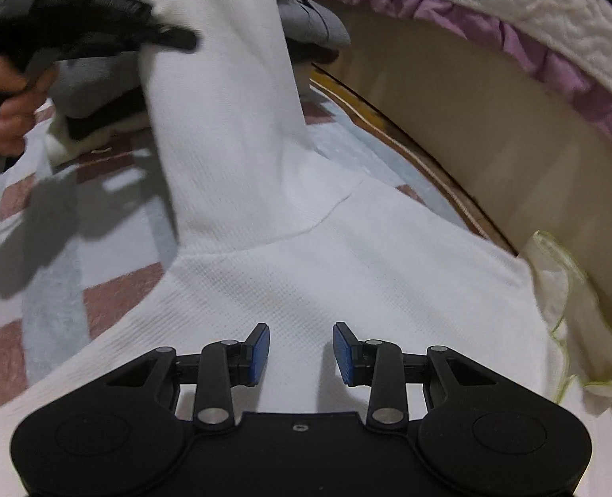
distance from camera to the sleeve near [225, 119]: 20.3 centimetres
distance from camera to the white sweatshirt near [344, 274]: 21.9 centimetres
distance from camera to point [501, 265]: 25.5 centimetres
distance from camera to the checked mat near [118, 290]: 18.8 centimetres
